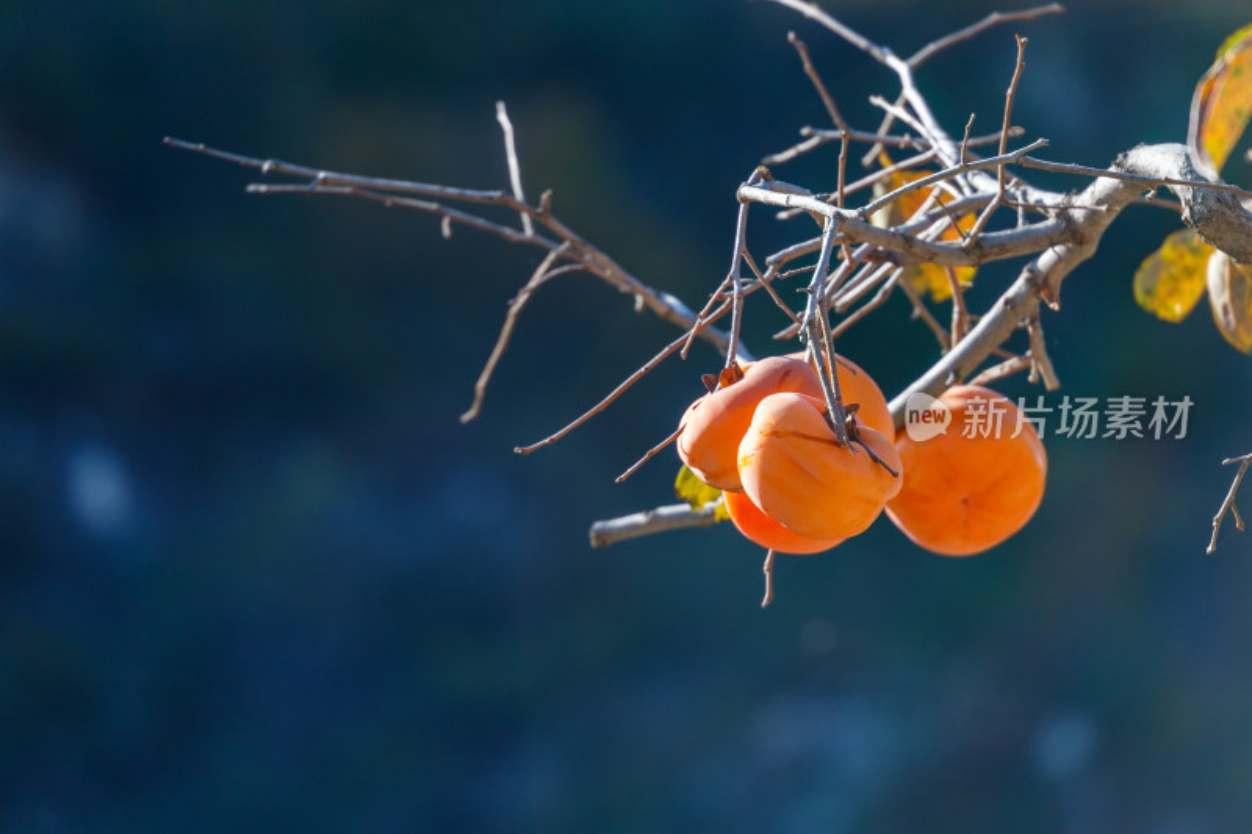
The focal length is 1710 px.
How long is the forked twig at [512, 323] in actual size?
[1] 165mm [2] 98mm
2

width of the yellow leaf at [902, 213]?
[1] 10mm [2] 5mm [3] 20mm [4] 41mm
4

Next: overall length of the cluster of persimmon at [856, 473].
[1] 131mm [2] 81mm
1

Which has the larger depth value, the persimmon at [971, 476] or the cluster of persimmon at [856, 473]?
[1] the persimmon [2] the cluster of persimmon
1

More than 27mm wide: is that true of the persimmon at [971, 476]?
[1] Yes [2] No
1

